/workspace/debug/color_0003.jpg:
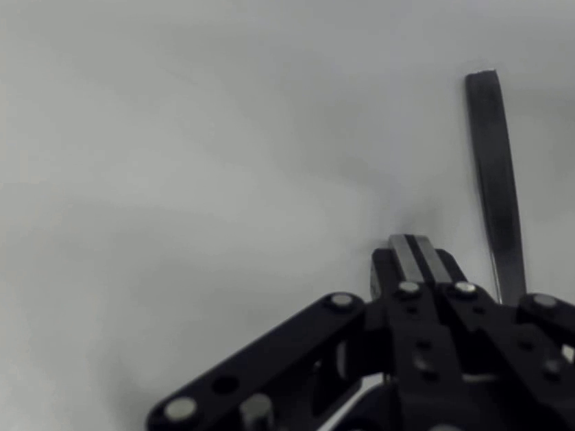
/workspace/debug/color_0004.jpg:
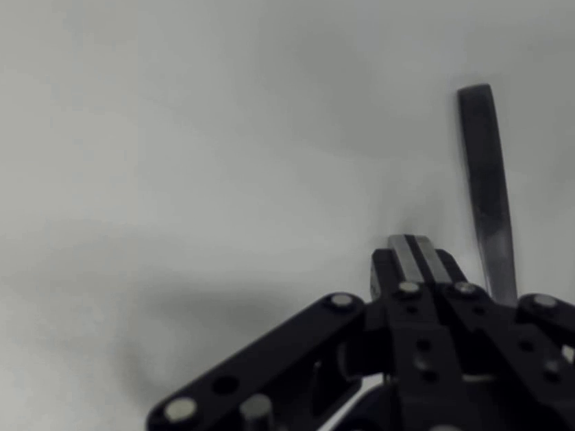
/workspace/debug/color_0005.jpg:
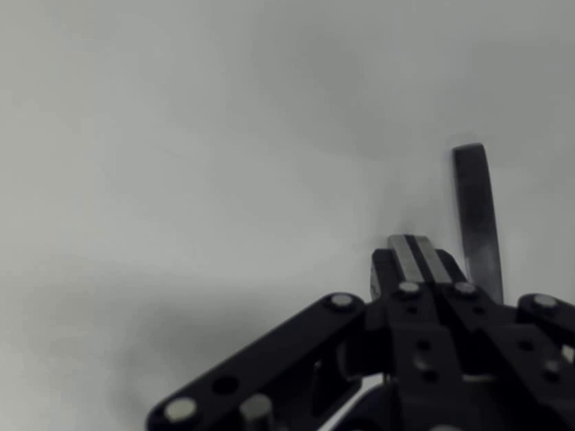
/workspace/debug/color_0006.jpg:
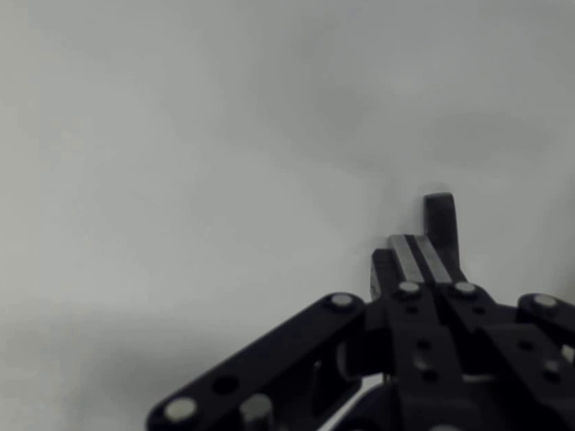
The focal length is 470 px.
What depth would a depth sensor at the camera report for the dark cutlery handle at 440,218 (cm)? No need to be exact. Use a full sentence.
The camera sees the dark cutlery handle at 440,218 at a depth of 16 centimeters.
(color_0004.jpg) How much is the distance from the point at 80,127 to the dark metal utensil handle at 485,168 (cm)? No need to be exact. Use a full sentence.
distance from the point at 80,127 to the dark metal utensil handle at 485,168 is roughly 14 centimeters
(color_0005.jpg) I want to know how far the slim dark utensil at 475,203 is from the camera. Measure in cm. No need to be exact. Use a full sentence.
The slim dark utensil at 475,203 appears at a camera distance of 15 centimeters.
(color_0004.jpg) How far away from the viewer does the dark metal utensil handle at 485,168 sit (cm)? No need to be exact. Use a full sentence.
Measured from the camera, the dark metal utensil handle at 485,168 is 15 centimeters away.
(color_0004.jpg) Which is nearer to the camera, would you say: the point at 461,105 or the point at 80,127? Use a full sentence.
Between the point at 461,105 and the point at 80,127, the one more in the foreground is the point at 461,105.
